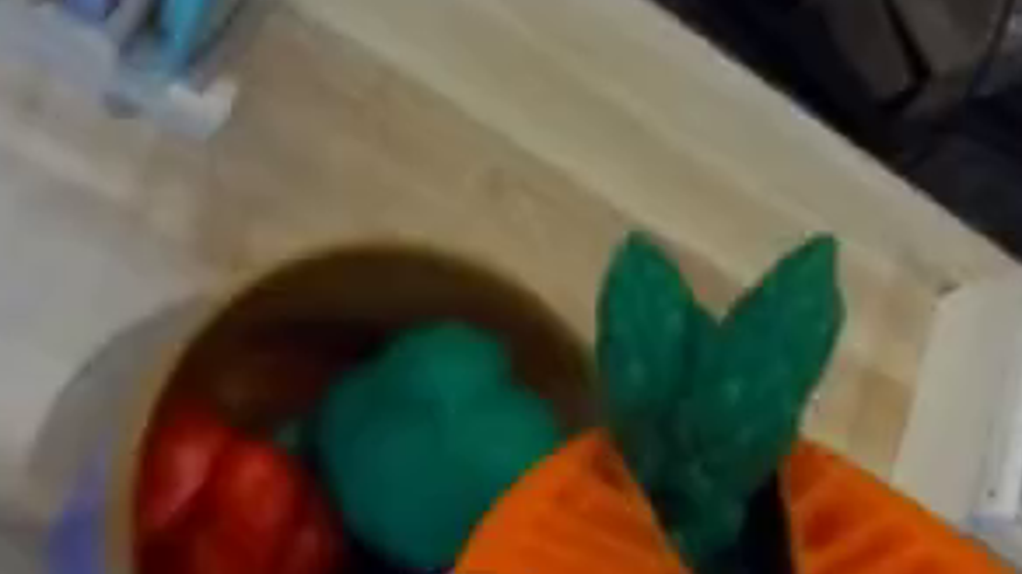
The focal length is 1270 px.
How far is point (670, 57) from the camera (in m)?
0.487
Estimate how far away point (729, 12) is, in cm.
165.6
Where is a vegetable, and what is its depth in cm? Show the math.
Pixel: (435, 428)
Opposite edges: (349, 524), (502, 351)
Span in the image = √((502 - 349)² + (524 - 351)²) = 231 px
Real span ≈ 5.5 cm
Depth = focal length · real span / span in the image = 1270 · 5.5 / 231 = 30.2 cm
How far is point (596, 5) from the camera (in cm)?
47.4
